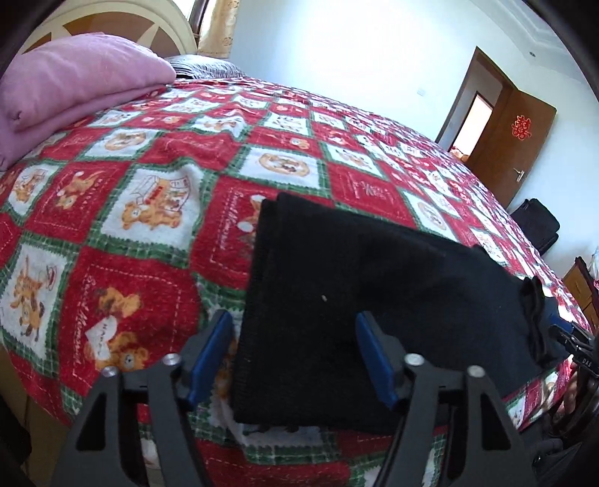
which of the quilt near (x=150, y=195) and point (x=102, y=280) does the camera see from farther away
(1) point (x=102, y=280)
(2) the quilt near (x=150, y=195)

2

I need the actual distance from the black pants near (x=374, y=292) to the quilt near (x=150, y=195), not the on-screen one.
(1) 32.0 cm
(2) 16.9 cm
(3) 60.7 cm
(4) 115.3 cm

2

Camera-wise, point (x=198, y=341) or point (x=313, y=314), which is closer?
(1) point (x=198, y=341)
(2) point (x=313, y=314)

1

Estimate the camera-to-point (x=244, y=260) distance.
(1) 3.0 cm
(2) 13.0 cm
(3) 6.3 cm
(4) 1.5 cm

2

